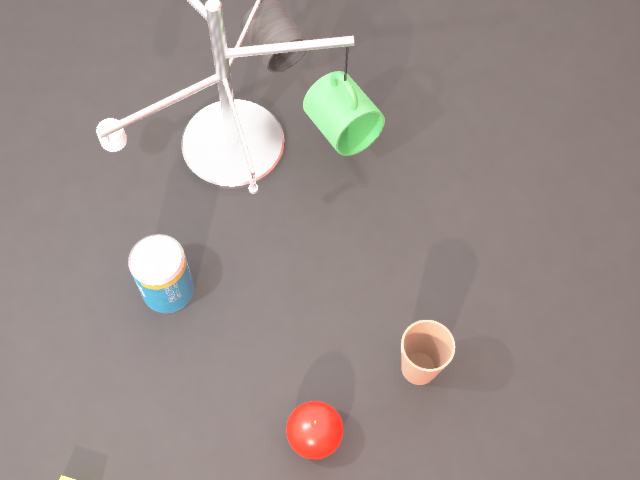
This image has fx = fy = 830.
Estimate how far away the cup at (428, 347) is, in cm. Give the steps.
Actual span ≈ 8.3 cm
Endpoints: (428, 320), (428, 382)
Span in pixels = 382 - 320 = 62 px
Depth = focal length · actual span / span in pixels = 830 · 8.3 / 62 = 111.1 cm
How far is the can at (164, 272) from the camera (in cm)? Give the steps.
Actual span ≈ 6.9 cm
Endpoints: (136, 282), (187, 265)
Span in pixels = √((187 - 136)² + (282 - 265)²) = 54 px
Depth = focal length · actual span / span in pixels = 830 · 6.9 / 54 = 106.1 cm
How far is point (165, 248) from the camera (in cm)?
110.1
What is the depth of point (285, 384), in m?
1.137
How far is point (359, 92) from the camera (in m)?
1.184
